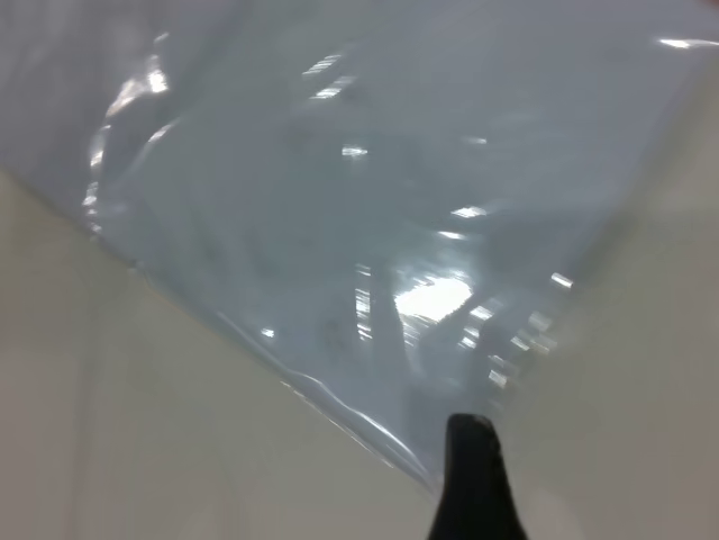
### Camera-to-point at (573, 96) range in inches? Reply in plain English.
From the lens, the point at (573, 96) is about 11.0 inches away.

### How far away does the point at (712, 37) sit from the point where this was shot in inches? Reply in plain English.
The camera depth at the point at (712, 37) is 10.8 inches.

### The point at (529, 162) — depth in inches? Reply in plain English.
The range from the camera to the point at (529, 162) is 11.1 inches.

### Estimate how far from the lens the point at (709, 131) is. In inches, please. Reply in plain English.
The distance between the lens and the point at (709, 131) is 10.7 inches.

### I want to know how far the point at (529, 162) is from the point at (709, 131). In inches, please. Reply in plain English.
The segment joining the point at (529, 162) and the point at (709, 131) has a length of 2.7 inches.

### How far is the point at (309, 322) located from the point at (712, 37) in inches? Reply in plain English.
The direct distance between the point at (309, 322) and the point at (712, 37) works out to 7.8 inches.

